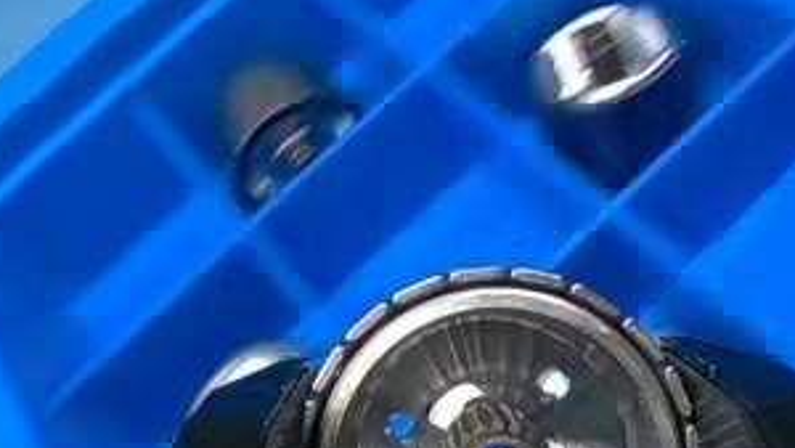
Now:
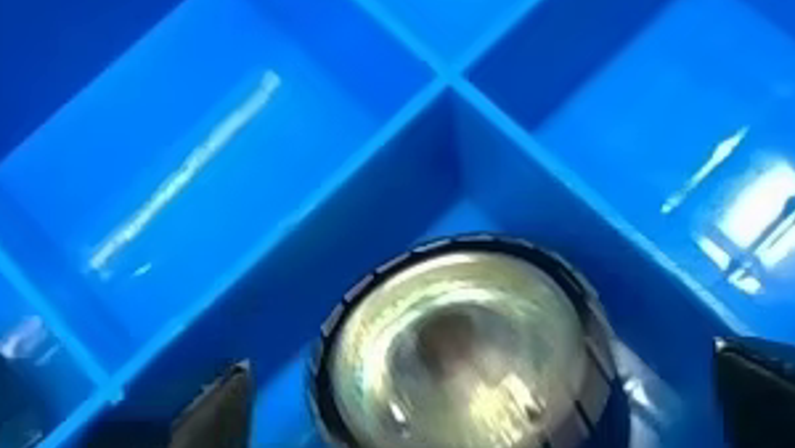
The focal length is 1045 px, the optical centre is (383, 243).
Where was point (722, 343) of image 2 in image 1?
on the gripper
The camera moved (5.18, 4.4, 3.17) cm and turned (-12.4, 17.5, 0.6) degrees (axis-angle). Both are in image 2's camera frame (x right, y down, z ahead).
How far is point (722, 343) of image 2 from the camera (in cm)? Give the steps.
Same point in image 1: it moves with the camera, so can't triangulate
Depth ≈ 9.7 cm
